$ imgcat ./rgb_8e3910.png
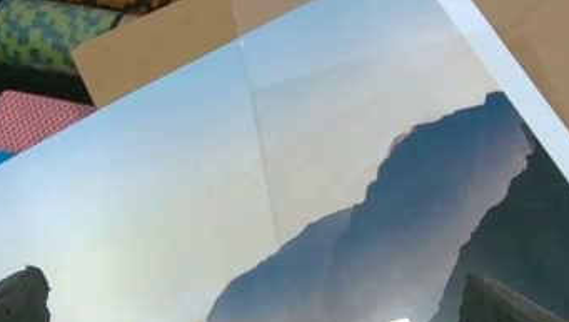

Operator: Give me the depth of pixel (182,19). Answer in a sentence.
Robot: I'd estimate 0.368 m.
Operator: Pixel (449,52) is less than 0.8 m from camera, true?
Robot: yes
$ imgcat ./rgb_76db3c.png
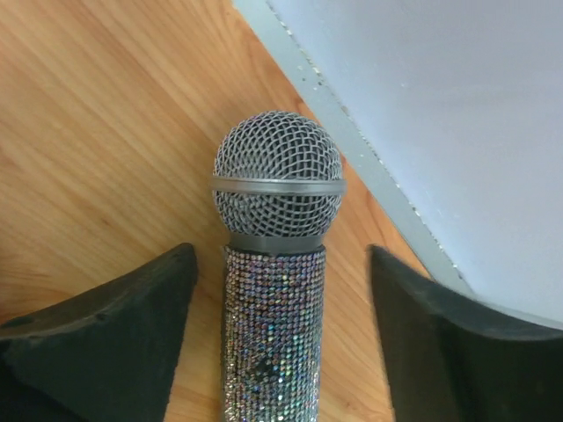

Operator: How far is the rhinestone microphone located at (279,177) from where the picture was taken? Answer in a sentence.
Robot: The camera is 0.122 m from the rhinestone microphone located at (279,177).
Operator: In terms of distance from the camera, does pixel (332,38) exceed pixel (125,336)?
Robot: yes
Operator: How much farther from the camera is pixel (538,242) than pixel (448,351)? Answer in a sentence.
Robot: Pixel (538,242) is 0.145 m farther back.
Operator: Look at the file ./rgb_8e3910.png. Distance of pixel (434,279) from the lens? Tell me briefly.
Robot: Roughly 0.330 m.
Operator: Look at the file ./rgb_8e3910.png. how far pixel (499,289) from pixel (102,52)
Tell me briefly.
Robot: Best guess: 0.271 m.
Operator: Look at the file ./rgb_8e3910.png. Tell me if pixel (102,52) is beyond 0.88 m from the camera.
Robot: no
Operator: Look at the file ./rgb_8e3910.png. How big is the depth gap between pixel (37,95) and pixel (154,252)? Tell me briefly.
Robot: Looks like 0.079 m.
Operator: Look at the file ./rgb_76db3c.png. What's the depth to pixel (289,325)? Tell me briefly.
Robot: 0.133 m, roughly.
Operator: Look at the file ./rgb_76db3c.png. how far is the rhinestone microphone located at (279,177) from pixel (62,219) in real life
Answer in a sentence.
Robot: They're about 0.074 m apart.
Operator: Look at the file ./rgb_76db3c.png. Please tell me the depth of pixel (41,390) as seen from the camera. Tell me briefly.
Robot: About 0.065 m.
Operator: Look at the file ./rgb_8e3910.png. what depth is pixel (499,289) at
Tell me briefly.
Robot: Looks like 0.135 m.
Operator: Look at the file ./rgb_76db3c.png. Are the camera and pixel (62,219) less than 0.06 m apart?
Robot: no
